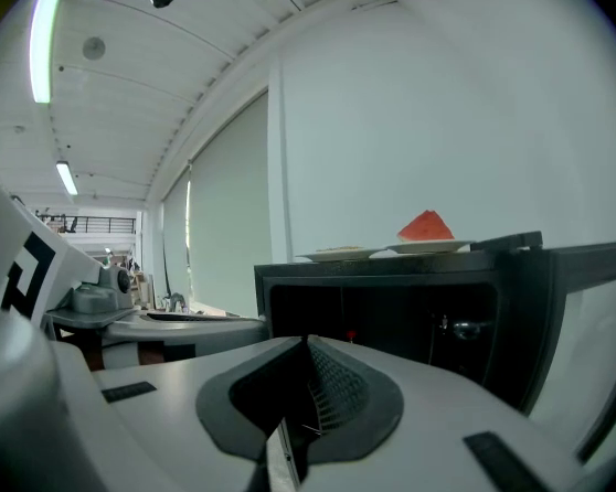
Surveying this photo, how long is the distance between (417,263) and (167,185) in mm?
3849

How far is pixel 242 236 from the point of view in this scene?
1.176 metres

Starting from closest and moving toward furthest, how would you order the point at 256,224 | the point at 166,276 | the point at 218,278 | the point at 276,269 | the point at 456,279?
the point at 456,279 < the point at 276,269 < the point at 256,224 < the point at 218,278 < the point at 166,276

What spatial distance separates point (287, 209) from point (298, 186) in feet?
0.358

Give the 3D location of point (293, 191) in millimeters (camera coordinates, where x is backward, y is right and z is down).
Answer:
(-727, -66, -244)

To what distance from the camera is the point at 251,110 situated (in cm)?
123.6

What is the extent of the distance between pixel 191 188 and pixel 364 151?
2.219 meters

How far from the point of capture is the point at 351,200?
1.891 feet

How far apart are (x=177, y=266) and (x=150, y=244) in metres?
1.509

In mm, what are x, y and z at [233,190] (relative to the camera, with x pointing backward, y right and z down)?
(-1268, -606, -460)

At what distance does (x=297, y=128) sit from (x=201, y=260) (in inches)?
62.30

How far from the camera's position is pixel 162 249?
2.817 meters

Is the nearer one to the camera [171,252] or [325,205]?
[325,205]

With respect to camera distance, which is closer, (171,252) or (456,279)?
(456,279)

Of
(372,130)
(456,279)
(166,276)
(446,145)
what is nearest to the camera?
(456,279)

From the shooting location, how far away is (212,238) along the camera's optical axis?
1.460 meters

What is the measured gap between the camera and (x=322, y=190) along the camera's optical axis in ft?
2.105

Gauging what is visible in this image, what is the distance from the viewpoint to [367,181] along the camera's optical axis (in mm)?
544

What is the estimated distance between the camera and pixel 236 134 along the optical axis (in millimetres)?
1317

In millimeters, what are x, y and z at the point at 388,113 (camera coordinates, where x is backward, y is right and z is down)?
(-491, 291, -488)

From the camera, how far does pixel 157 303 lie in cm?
248.3

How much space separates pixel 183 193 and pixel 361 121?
2.535m

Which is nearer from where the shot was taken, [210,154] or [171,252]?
[210,154]
